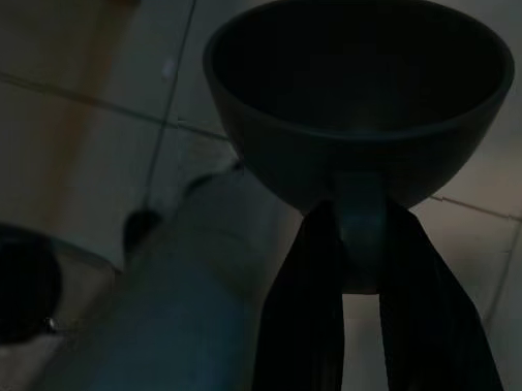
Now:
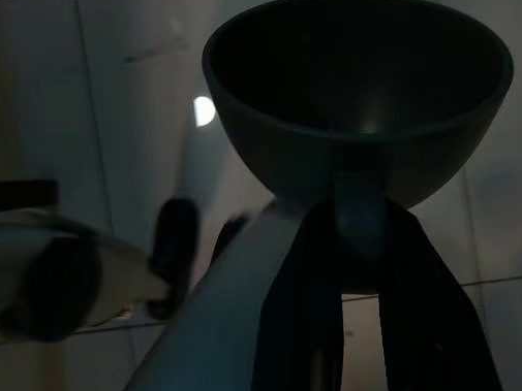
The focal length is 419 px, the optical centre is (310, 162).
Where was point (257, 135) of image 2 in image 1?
on the gripper
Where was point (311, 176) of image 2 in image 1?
on the gripper
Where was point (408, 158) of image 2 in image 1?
on the gripper
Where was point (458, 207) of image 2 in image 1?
out of view
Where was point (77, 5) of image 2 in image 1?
out of view
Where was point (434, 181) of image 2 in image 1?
on the gripper
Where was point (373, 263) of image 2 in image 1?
on the gripper
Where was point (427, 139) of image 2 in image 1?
on the gripper
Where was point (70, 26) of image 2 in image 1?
out of view
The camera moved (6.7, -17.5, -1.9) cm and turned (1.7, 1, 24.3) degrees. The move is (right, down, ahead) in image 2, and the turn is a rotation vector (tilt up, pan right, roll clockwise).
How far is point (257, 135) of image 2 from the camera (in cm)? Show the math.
In image 1: it moves with the camera, so can't triangulate
Estimated depth ≈ 10.7 cm
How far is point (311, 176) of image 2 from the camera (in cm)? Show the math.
In image 1: it moves with the camera, so can't triangulate
Estimated depth ≈ 10.7 cm
